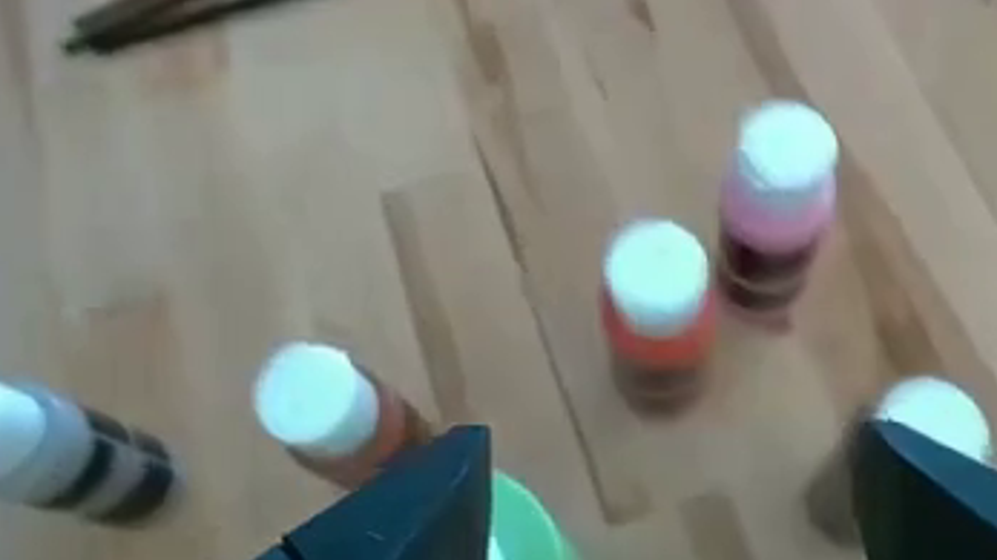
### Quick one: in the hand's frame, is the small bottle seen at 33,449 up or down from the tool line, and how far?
The gripper should go 0.072 m down.

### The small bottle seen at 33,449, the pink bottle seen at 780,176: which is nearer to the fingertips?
That's the pink bottle.

